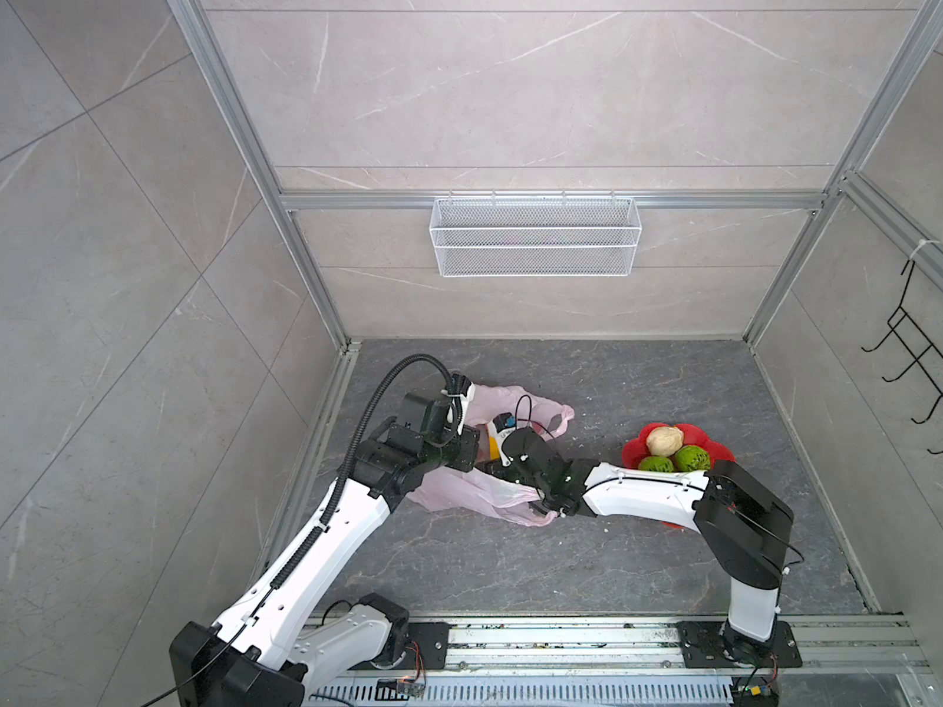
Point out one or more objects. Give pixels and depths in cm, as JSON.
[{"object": "aluminium mounting rail", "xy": [480, 647], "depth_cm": 76.2}, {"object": "white wire mesh basket", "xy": [464, 244], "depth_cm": 95.5}]
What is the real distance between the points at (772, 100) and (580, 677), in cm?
109.5
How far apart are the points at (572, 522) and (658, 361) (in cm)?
52.7
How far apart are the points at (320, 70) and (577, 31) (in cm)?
45.6
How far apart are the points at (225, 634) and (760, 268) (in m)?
1.229
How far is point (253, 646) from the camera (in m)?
0.385
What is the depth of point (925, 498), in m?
0.748
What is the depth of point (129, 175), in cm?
60.8
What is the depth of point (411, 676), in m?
0.726
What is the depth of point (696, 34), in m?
0.728
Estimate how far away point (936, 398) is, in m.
0.712
